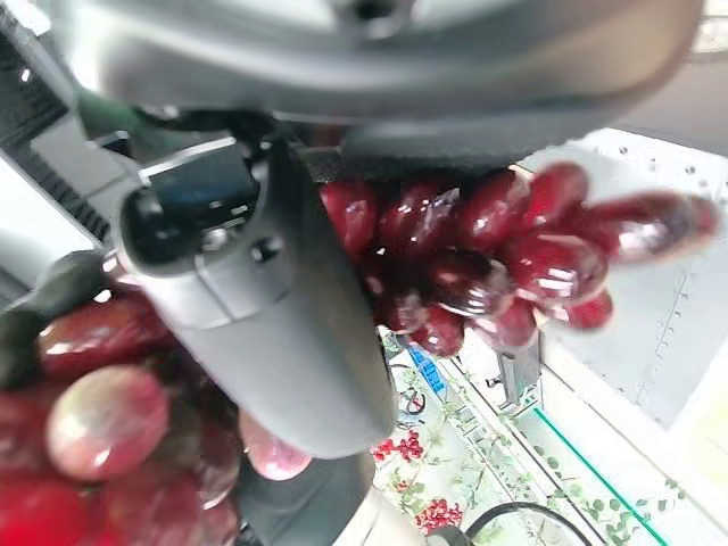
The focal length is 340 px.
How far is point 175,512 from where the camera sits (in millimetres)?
108

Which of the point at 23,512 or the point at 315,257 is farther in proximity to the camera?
the point at 23,512

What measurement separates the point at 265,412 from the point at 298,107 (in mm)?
56

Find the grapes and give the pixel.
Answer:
(501, 262)

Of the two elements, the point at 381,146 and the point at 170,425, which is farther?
the point at 170,425

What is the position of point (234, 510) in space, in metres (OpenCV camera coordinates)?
(-0.051, 0.090, 0.136)

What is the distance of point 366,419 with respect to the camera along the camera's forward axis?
0.079 m

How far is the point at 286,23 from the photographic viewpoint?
4.1cm

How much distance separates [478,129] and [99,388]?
12.3 centimetres

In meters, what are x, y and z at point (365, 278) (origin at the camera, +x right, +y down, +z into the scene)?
(0.001, -0.001, 0.105)

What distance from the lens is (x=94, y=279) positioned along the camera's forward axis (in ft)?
0.417

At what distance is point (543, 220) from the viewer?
0.097m

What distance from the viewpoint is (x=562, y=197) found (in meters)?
0.097

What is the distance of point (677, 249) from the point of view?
100mm

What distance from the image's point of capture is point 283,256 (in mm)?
52

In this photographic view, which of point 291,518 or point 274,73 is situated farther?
point 291,518

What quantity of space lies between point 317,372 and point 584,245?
79mm

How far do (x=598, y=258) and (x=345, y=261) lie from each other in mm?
72
